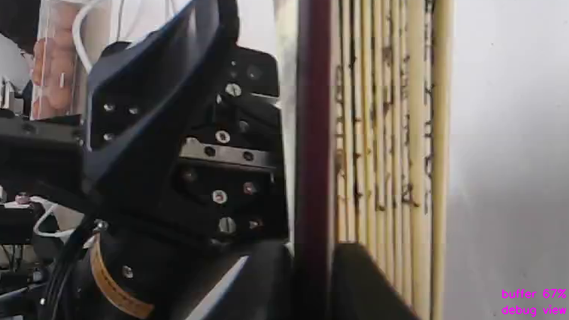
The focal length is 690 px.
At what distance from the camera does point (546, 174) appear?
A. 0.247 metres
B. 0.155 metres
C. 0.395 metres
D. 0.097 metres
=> A.
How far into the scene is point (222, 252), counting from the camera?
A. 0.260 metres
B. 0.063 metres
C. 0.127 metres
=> A.
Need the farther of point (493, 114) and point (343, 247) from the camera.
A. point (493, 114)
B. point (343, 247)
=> A.
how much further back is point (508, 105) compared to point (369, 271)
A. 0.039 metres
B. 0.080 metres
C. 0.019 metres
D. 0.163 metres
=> D.
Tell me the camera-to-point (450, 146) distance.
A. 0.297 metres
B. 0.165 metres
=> A.
